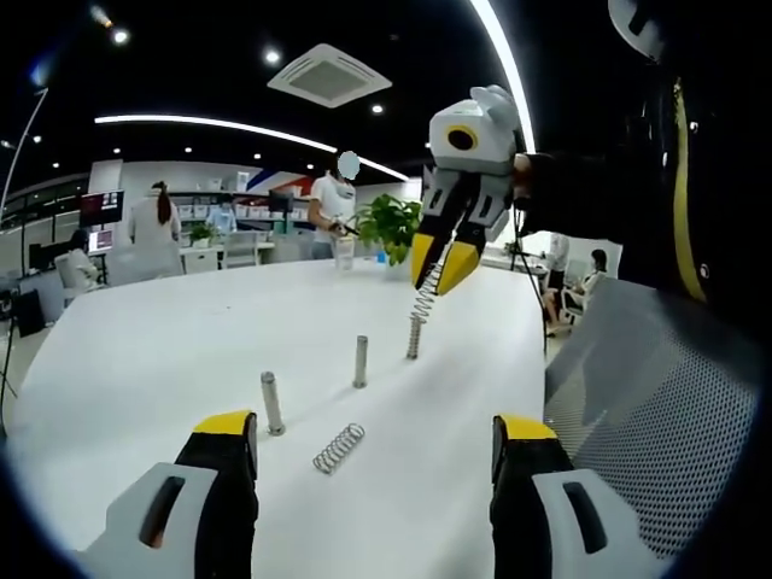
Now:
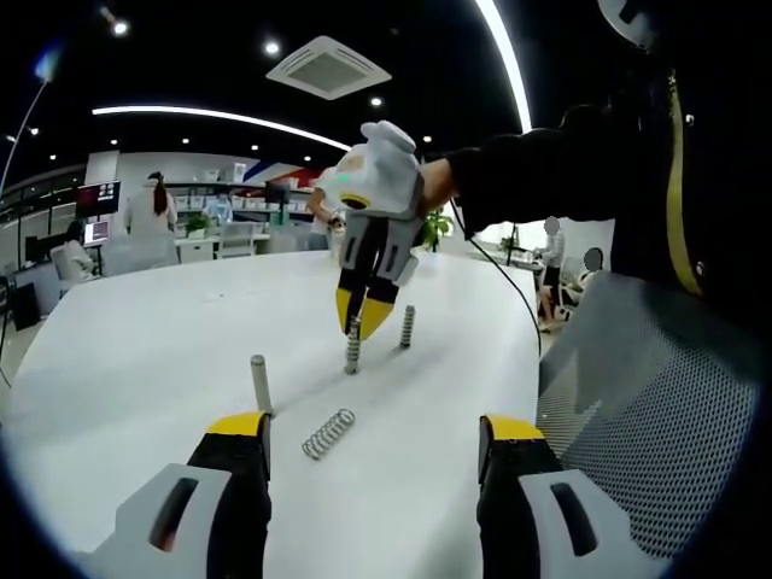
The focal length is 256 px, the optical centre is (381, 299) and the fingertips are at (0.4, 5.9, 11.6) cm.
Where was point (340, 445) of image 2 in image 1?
[350, 458]
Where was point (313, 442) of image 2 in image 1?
[323, 456]
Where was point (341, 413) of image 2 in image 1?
[351, 427]
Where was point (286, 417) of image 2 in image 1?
[295, 433]
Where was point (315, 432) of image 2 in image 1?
[325, 447]
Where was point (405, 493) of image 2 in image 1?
[417, 504]
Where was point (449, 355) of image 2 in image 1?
[457, 364]
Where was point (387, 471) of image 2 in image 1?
[398, 482]
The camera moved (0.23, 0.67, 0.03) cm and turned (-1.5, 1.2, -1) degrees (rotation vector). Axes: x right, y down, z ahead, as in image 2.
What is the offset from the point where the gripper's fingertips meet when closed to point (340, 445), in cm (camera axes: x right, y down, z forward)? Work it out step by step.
Same point in image 1: (350, 458)
Lens distortion: too large to triangulate
Depth by eye ≈ 17.2 cm
Right of the camera ≈ -3.2 cm
Down from the camera ≈ 11.2 cm
Offset = (right, down, depth) − fingertips = (-3.2, 11.2, 17.2) − (0.4, 5.9, 11.6) = (-3.6, 5.3, 5.6) cm
Between the fingers? no
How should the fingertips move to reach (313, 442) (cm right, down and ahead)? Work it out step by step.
Same point in image 1: (323, 456)
Lens distortion: too large to triangulate
Depth by eye ≈ 16.4 cm
Right of the camera ≈ -5.1 cm
Down from the camera ≈ 10.6 cm
Offset = (right, down, depth) − fingertips = (-5.1, 10.6, 16.4) − (0.4, 5.9, 11.6) = (-5.5, 4.7, 4.8) cm
Between the fingers? no
